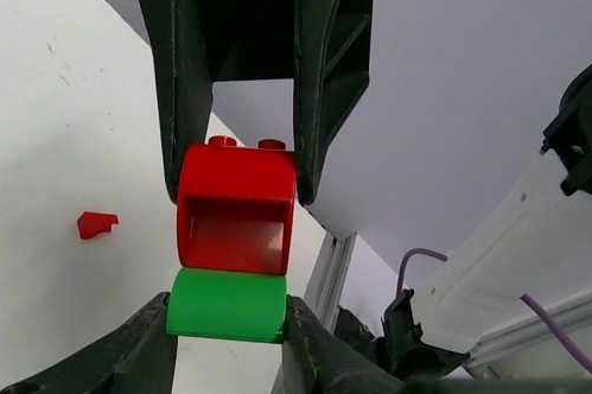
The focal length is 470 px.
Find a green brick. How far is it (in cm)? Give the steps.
Position in the image: (214, 304)
Edges: (169, 300), (285, 310)
Size in the image = √((285 - 169)² + (310 - 300)²) = 116 px
Actual size ≈ 3.1 cm
Depth = focal length × actual size / size in the image = 470 × 3.1 / 116 = 12.6 cm
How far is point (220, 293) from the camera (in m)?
0.13
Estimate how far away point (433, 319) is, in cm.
42.5
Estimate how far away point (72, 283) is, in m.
0.38
